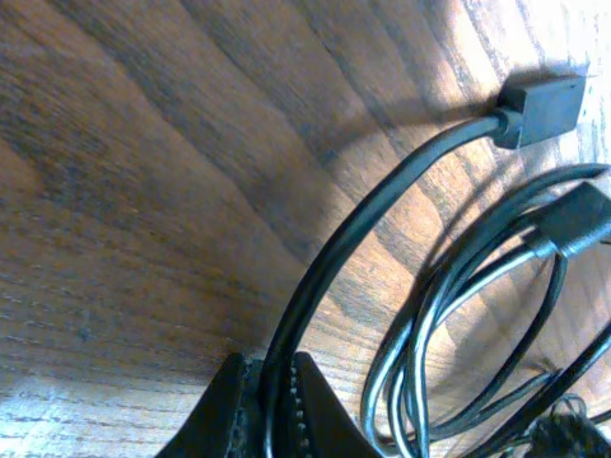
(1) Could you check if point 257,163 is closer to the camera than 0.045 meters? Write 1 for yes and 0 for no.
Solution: 0
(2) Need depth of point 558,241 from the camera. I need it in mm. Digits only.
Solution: 127
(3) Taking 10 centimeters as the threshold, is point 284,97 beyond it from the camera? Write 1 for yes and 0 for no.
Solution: 0
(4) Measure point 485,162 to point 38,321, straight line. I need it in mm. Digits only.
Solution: 112
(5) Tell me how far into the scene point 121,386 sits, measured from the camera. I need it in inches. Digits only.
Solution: 3.0
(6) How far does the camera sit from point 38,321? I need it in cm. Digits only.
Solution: 6.1
